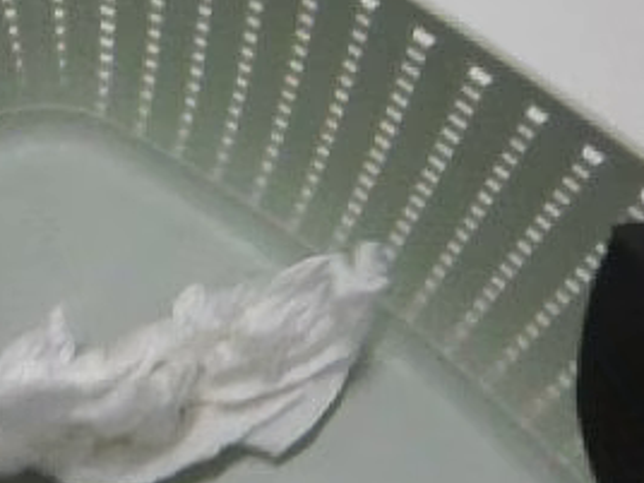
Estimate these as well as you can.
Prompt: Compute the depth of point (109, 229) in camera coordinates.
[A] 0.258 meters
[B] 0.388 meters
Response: A

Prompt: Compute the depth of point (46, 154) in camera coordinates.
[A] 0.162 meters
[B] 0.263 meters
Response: B

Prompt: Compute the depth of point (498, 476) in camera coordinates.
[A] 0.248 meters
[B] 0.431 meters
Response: A

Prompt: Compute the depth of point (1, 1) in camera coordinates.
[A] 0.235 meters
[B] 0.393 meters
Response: A

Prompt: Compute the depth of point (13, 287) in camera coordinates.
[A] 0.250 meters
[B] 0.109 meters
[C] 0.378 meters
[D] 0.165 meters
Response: A

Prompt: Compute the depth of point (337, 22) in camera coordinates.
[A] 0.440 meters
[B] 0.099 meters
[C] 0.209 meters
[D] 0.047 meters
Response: C

